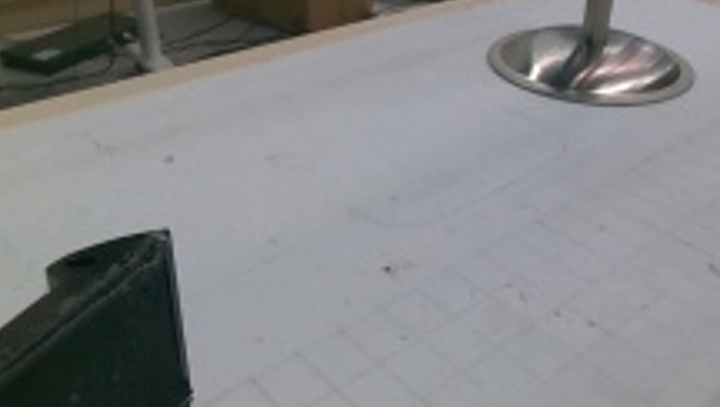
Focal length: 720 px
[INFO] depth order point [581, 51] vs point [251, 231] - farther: point [581, 51]
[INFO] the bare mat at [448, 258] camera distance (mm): 319
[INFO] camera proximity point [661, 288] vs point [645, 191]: point [661, 288]
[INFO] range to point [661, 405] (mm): 241
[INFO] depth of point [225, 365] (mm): 269
